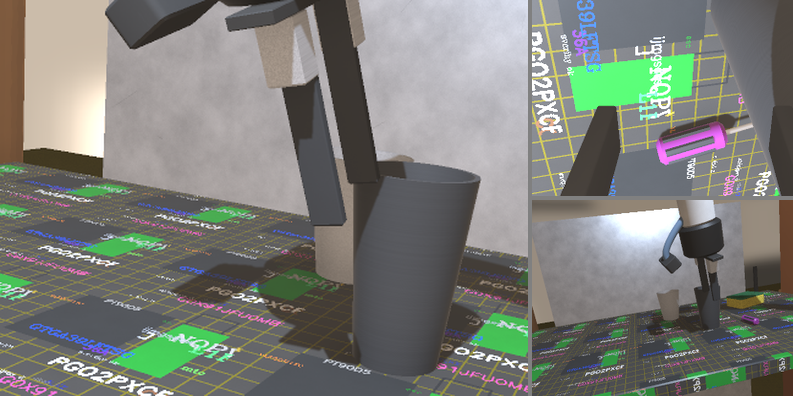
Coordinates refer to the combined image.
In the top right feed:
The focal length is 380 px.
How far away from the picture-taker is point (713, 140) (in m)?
0.26

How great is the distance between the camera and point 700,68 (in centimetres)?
23.9

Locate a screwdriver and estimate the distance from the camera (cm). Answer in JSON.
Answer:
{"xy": [695, 141], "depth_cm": 25.9}

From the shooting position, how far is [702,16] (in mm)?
214

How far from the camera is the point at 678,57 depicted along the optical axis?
0.23m

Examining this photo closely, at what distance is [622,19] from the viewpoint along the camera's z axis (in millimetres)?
205

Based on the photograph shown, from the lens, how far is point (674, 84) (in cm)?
24.3

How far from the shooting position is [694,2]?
0.21 metres
